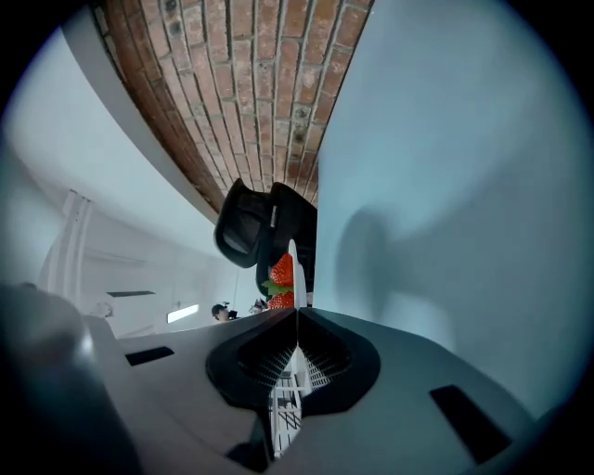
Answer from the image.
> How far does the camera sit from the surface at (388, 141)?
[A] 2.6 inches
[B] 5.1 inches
[B]
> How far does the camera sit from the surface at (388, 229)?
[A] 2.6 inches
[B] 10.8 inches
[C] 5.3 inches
[C]
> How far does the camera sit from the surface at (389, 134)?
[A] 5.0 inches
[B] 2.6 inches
[A]
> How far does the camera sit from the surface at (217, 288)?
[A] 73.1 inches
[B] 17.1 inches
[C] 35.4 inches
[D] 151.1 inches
[D]
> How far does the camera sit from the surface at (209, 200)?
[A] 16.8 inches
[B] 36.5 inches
[B]
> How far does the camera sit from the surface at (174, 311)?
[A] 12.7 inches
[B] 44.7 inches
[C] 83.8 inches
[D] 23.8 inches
[C]
